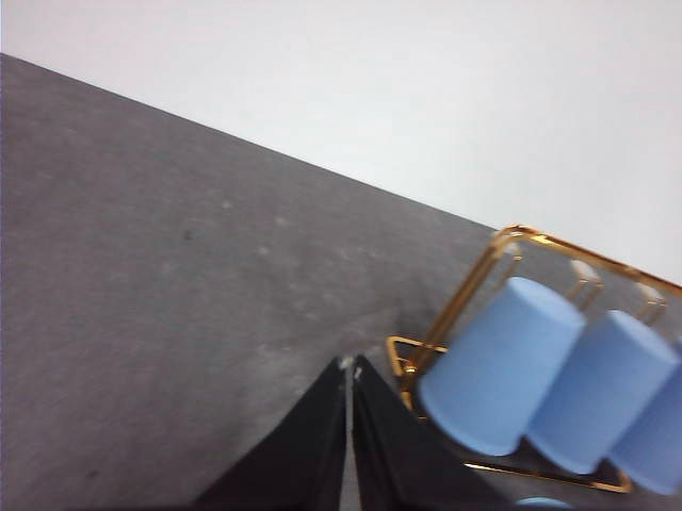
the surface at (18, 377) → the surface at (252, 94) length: 47.5 cm
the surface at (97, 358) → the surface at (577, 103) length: 70.7 cm
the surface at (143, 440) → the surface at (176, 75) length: 49.7 cm
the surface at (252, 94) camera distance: 66.0 cm
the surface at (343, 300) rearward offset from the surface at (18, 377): 19.8 cm
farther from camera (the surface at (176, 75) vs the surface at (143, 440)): the surface at (176, 75)
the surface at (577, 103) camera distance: 72.1 cm
